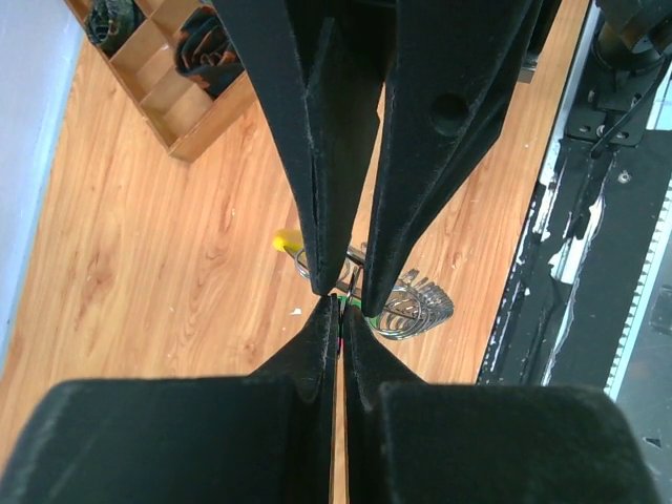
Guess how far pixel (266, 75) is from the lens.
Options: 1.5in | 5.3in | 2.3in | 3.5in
3.5in
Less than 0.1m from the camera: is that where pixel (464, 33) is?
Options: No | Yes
Yes
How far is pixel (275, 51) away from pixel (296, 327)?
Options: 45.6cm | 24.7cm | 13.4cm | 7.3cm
45.6cm
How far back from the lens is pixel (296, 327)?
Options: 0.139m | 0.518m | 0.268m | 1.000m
0.518m
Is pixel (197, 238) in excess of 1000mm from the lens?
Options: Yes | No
No
